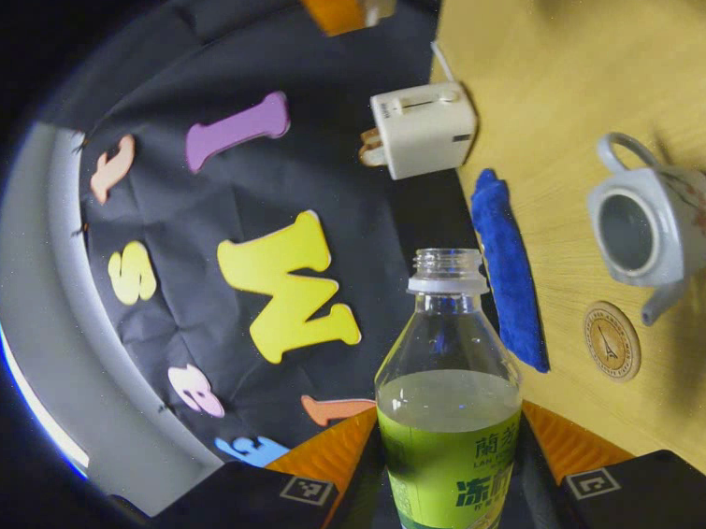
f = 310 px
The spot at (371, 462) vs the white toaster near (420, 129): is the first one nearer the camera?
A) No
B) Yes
B
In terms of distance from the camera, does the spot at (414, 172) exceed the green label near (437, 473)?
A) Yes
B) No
A
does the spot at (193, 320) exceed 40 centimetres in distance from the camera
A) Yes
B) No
A
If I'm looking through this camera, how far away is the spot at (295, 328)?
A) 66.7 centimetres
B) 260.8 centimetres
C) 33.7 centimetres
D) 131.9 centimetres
A
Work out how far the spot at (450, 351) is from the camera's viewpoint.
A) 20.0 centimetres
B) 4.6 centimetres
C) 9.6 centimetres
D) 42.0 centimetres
C
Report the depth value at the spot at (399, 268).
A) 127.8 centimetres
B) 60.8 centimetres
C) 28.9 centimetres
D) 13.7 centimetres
B
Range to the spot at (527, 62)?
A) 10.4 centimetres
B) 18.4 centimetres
B
